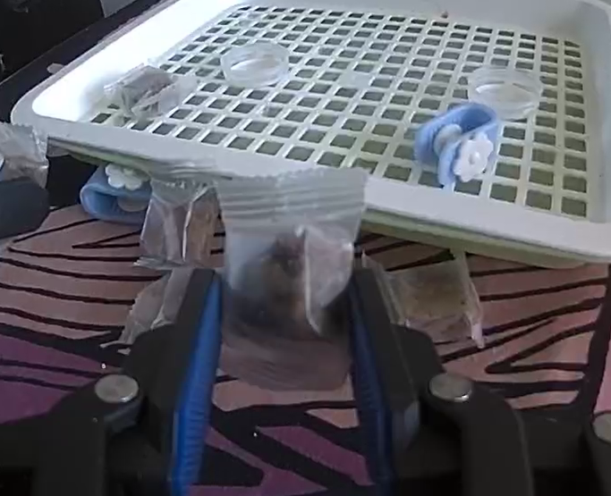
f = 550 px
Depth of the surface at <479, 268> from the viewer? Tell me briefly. Approximately 8 in.
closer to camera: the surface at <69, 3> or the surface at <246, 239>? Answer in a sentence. The surface at <246, 239> is nearer.
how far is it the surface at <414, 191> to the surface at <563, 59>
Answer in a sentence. I get 8 in.
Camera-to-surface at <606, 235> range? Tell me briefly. Roughly 6 in.
